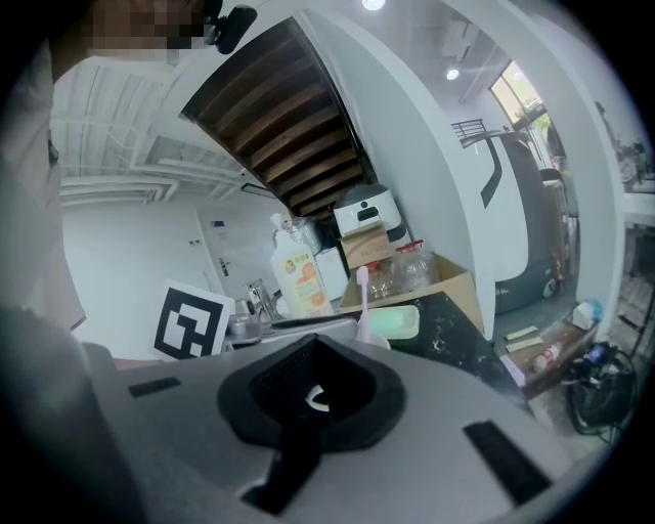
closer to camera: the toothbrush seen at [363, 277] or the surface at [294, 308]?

toothbrush seen at [363, 277]

